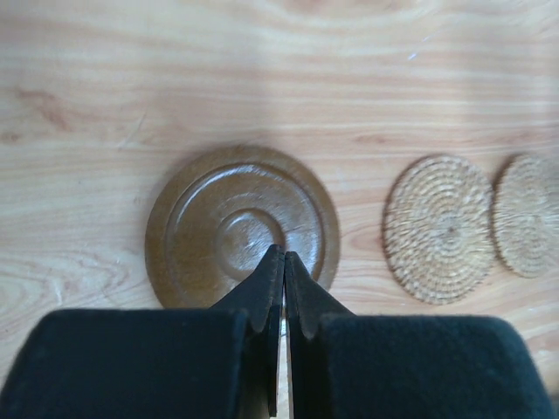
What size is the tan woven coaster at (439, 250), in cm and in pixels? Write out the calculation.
Real span ≈ 10.6 cm
Edges: (436, 156), (440, 304)
Apparent span = sqrt((440 - 436)^2 + (304 - 156)^2) = 148 px
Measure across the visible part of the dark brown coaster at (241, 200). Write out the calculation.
Real span ≈ 10.5 cm
Edges: (145, 237), (334, 209)
Apparent span = sqrt((334 - 145)^2 + (237 - 209)^2) = 191 px
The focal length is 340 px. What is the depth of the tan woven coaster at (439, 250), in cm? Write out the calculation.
Depth = focal length * real span / apparent span = 340 * 10.6 / 148 = 24.4 cm
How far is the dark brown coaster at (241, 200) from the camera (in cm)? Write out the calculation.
Depth = focal length * real span / apparent span = 340 * 10.5 / 191 = 18.7 cm
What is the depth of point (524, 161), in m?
0.273
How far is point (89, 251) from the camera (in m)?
0.167
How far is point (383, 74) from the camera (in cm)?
22.8
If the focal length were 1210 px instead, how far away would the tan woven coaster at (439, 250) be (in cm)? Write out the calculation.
Depth = focal length * real span / apparent span = 1210 * 10.6 / 148 = 86.7 cm
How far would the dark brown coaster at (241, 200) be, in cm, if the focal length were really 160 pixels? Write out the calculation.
Depth = focal length * real span / apparent span = 160 * 10.5 / 191 = 8.8 cm
